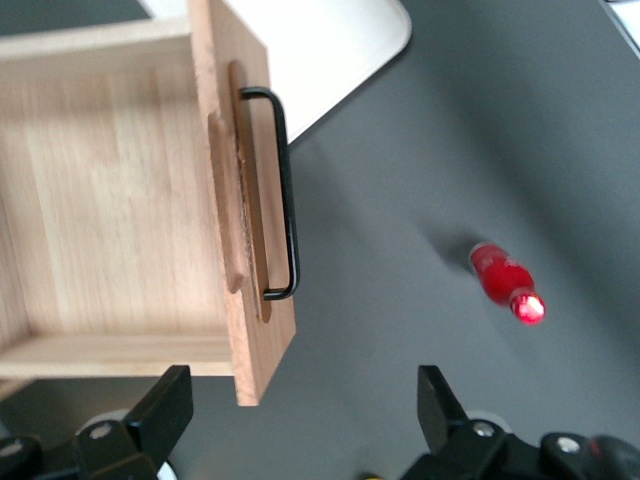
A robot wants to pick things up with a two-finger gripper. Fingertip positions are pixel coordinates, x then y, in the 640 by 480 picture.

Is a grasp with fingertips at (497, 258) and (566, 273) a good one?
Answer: No

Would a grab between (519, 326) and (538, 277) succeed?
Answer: Yes

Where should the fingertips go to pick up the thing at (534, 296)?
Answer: [[511, 331], [529, 267]]

